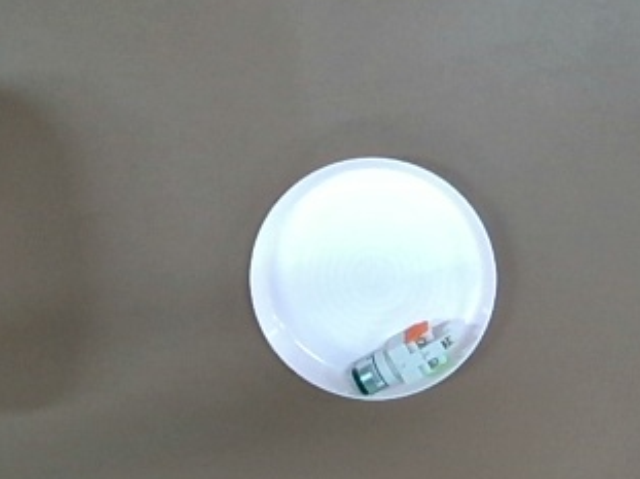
### Checking: how far is the spot at [523, 27] from my camera right now? (Unit: m) Just the number.
0.57

### Checking: how far is the spot at [15, 426] from my camera right now? (Unit: m) Just the number.
0.67

### Checking: how far is the spot at [392, 3] from my camera right now? (Unit: m) Just the number.
0.58

